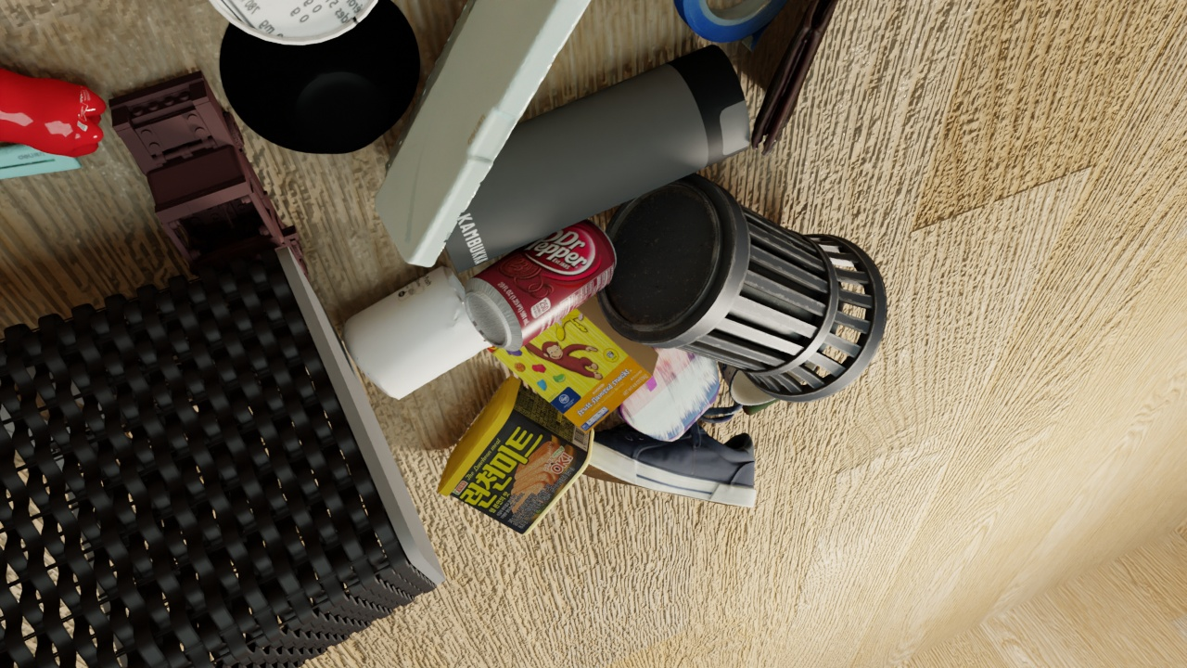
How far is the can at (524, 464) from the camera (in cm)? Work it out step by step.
Edges: (552, 406), (476, 509)
Real span parallel to the image plane ≈ 12.6 cm
Apparent span = sqrt((552 - 476)^2 + (509 - 406)^2) = 128 px
Focal length ≈ 850 px
Distance from the camera = focal length * real span / apparent span = 850 * 12.6 / 128 = 83.7 cm
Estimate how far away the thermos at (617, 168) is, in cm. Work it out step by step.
Edges: (445, 244), (748, 114)
Real span parallel to the image plane ≈ 24.2 cm
Apparent span = sqrt((748 - 445)^2 + (244 - 114)^2) = 330 px
Distance from the camera = focal length * real span / apparent span = 850 * 24.2 / 330 = 62.3 cm
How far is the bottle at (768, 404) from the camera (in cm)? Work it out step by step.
Edges: (743, 411), (810, 384)
Real span parallel to the image plane ≈ 8.8 cm
Apparent span = sqrt((810 - 743)^2 + (411 - 384)^2) = 72 px
Distance from the camera = focal length * real span / apparent span = 850 * 8.8 / 72 = 103.9 cm
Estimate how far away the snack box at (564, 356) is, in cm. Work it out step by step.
Edges: (492, 347), (590, 430)
Real span parallel to the image plane ≈ 11.2 cm
Apparent span = sqrt((590 - 492)^2 + (430 - 347)^2) = 128 px
Distance from the camera = focal length * real span / apparent span = 850 * 11.2 / 128 = 74.4 cm
